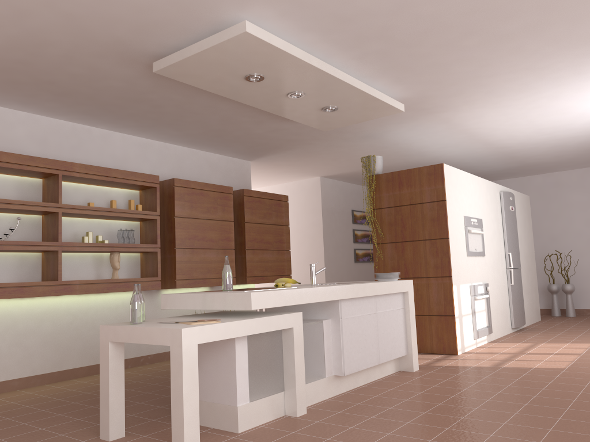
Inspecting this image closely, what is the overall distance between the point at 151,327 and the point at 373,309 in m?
1.96

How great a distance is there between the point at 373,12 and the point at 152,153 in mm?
3421

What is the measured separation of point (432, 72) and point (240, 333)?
270 centimetres

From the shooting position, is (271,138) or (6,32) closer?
(6,32)

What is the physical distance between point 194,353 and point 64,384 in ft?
8.66

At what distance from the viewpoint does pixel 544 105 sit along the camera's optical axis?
5.20 m

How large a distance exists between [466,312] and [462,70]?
2.65 meters

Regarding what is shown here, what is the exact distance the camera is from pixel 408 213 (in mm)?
5629

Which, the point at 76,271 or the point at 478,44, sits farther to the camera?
the point at 76,271

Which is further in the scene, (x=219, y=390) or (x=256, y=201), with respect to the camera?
(x=256, y=201)

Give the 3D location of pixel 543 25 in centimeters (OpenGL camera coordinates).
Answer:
(168, 133, -346)

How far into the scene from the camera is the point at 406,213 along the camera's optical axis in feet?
18.5

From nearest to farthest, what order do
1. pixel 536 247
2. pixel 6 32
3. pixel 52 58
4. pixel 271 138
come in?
1. pixel 6 32
2. pixel 52 58
3. pixel 271 138
4. pixel 536 247

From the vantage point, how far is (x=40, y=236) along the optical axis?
465 centimetres

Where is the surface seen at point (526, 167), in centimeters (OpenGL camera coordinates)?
(383, 89, -847)

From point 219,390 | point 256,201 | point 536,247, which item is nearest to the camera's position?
point 219,390

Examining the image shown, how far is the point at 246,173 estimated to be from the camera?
7063 mm

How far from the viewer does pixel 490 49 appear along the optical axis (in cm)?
382

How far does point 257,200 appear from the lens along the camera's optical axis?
662 cm

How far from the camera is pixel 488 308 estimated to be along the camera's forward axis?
6.08 metres

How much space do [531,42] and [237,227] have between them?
155 inches

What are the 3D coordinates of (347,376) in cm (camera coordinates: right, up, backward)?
(40, -118, -387)

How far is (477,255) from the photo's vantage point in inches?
235
